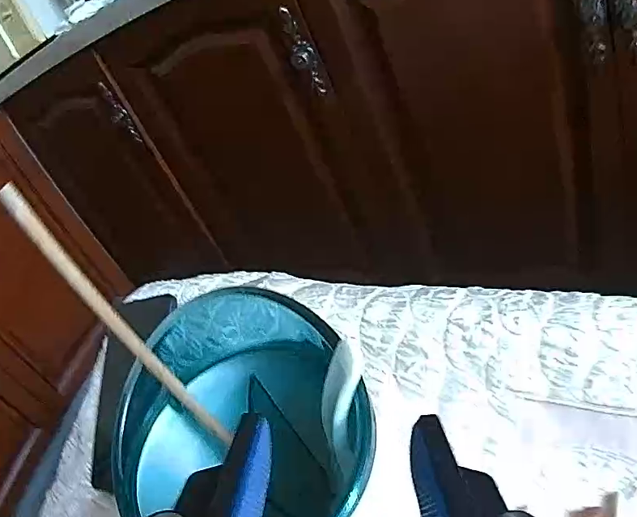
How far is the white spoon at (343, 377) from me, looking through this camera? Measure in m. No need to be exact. Around 0.17 m.
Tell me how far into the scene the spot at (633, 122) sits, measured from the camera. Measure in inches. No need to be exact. It's about 22 in away.
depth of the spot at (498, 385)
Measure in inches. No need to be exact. It's roughly 10 in from the lens.
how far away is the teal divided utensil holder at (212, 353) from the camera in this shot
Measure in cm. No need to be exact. Maybe 23 cm.
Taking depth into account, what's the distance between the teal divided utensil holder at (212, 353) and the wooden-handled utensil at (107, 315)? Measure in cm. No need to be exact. My estimate is 5 cm.
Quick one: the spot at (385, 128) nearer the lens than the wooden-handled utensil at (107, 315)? nope
